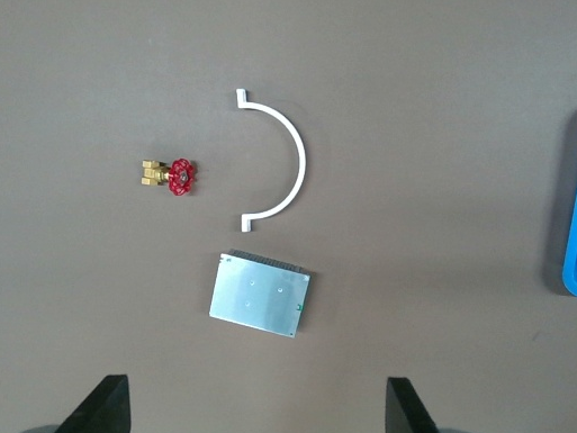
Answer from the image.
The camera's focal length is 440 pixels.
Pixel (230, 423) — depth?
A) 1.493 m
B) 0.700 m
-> B
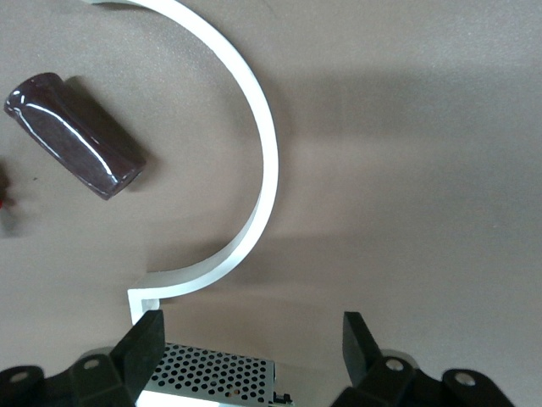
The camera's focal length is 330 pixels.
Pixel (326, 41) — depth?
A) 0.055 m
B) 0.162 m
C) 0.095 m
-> B
